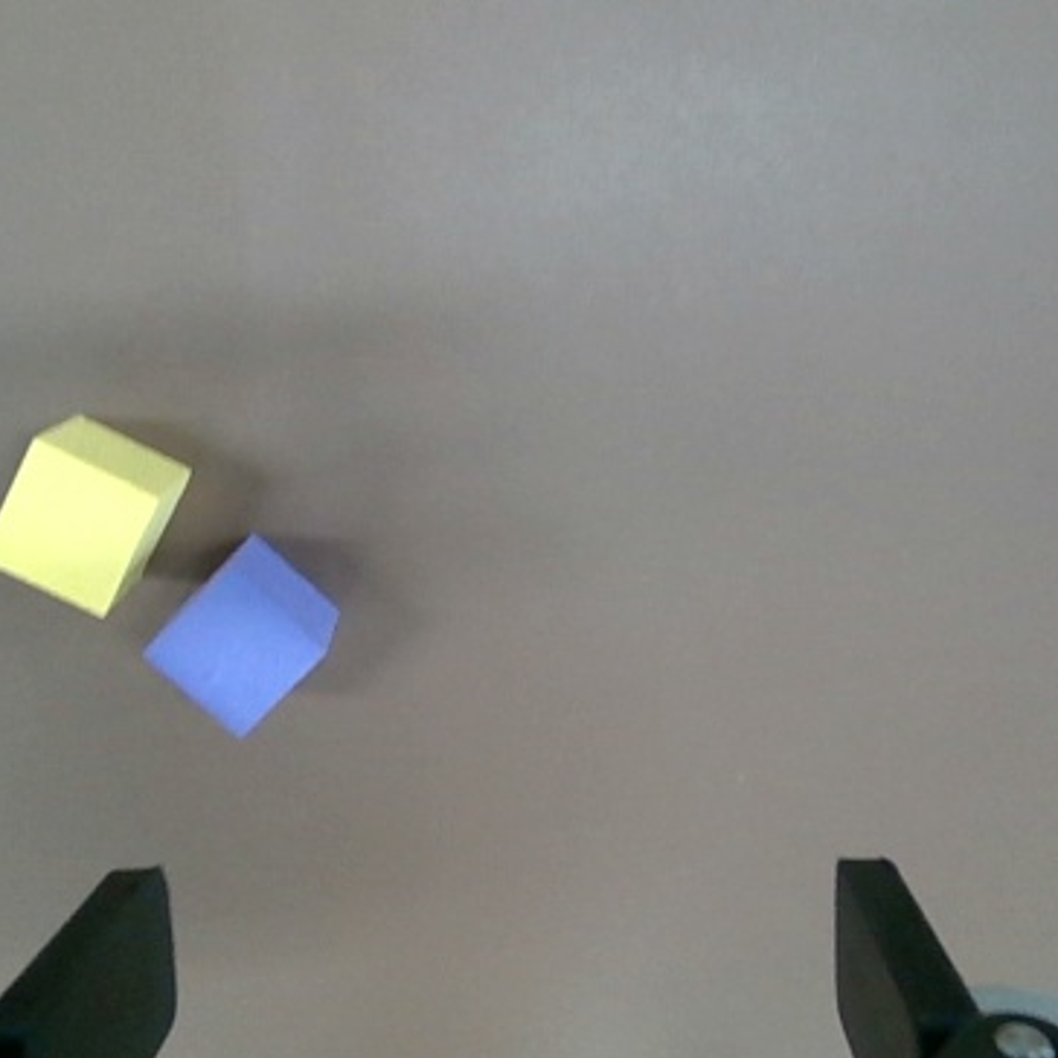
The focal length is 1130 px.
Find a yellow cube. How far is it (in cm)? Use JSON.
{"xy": [82, 515], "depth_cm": 49.6}
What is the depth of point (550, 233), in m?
0.548
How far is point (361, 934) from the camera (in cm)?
62.0
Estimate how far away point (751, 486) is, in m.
0.584
